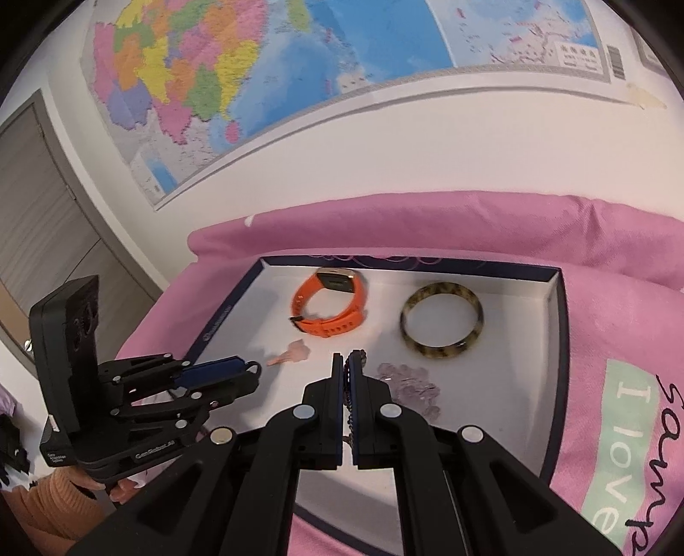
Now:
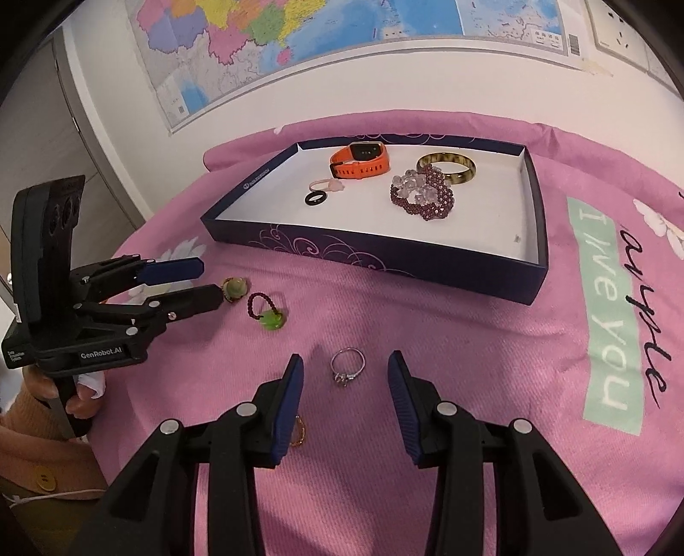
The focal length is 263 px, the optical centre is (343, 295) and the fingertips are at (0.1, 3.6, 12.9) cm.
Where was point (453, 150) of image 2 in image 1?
[453, 278]
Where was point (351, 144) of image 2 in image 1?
[317, 272]
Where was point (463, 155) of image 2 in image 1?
[467, 287]
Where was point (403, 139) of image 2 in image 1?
[383, 263]
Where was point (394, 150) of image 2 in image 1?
[374, 276]
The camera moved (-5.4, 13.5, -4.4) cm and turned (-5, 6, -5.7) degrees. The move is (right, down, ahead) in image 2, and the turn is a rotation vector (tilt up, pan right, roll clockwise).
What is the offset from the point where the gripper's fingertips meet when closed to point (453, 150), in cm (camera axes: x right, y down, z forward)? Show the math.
Match in image 1: (453, 278)
Lens distortion: too large to triangulate
Depth by eye ≈ 23.3 cm
Right of the camera ≈ 11.8 cm
Down from the camera ≈ -15.6 cm
Offset = (right, down, depth) − fingertips = (11.8, -15.6, 23.3) − (0.1, 3.6, 12.9) = (11.7, -19.2, 10.4) cm
If I closed now, would that point be between the fingertips? no
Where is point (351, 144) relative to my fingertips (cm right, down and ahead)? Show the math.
Match in image 1: (317, 272)
Lens distortion: too large to triangulate
Depth by eye ≈ 27.6 cm
Right of the camera ≈ 0.9 cm
Down from the camera ≈ -18.1 cm
Offset = (right, down, depth) − fingertips = (0.9, -18.1, 27.6) − (0.1, 3.6, 12.9) = (0.8, -21.7, 14.7) cm
If I closed now, would that point be between the fingertips? no
